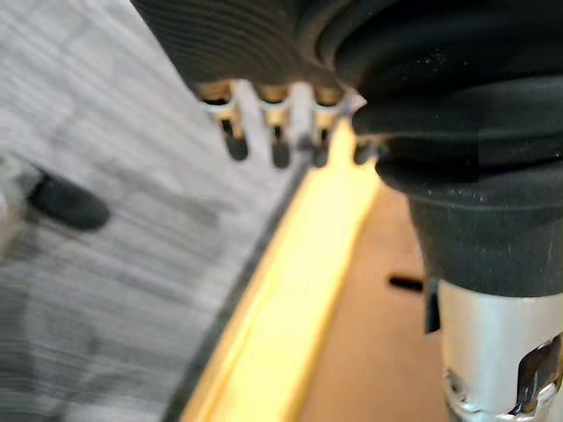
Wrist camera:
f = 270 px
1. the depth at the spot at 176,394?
54.5 centimeters
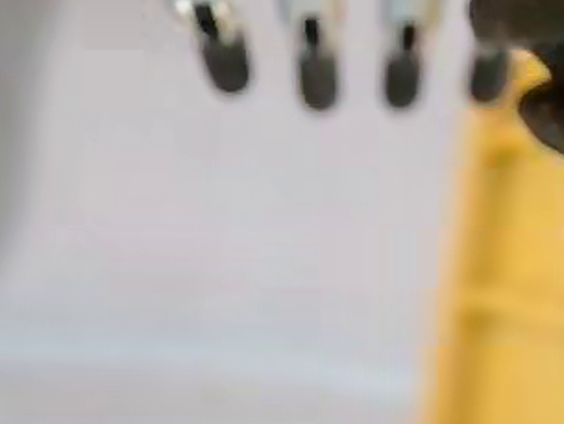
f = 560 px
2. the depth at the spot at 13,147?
62.9 centimeters
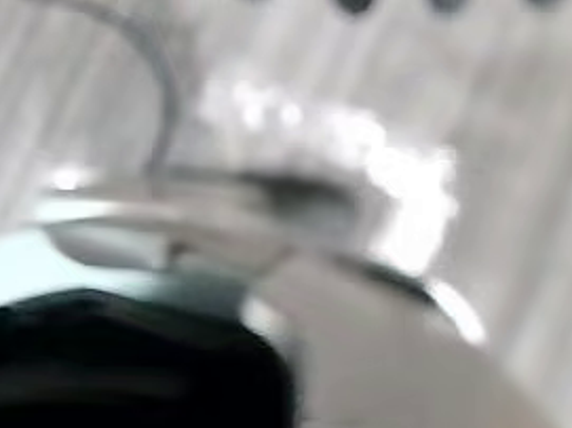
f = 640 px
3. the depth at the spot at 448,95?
58.2 centimeters
